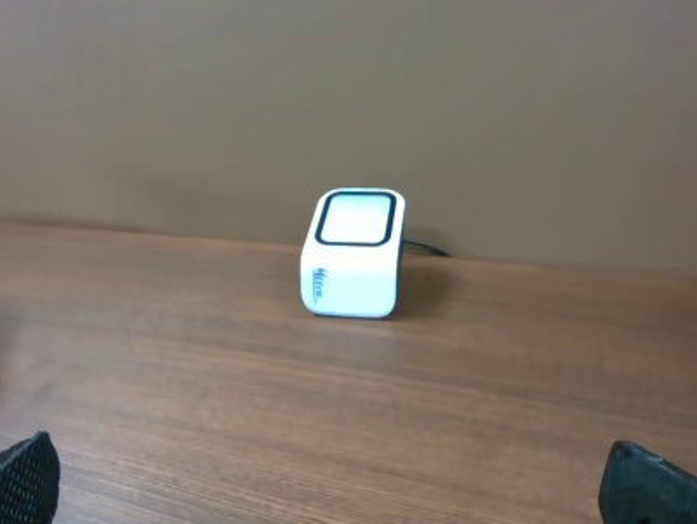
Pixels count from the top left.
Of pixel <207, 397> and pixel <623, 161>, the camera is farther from pixel <623, 161>.
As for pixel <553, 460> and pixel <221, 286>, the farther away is pixel <221, 286>.
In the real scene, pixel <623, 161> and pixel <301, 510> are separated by forty-four centimetres, point to point.
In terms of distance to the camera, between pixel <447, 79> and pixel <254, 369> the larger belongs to pixel <447, 79>.
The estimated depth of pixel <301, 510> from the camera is thirty-three centimetres.
